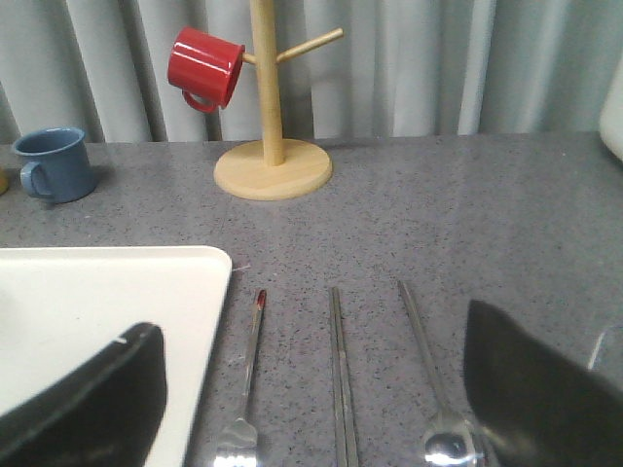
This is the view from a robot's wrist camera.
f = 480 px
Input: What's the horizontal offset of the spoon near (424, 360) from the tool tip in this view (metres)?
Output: Right: 0.080 metres
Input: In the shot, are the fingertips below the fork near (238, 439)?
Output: No
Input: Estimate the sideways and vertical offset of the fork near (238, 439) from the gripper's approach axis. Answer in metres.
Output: Left: 0.048 metres, then down: 0.166 metres
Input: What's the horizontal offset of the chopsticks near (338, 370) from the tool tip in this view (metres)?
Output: Right: 0.017 metres
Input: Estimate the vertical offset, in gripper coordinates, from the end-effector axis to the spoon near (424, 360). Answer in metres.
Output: Down: 0.146 metres
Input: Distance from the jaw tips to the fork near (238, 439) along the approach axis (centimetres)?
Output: 14.0 centimetres
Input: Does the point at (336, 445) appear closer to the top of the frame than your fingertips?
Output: No
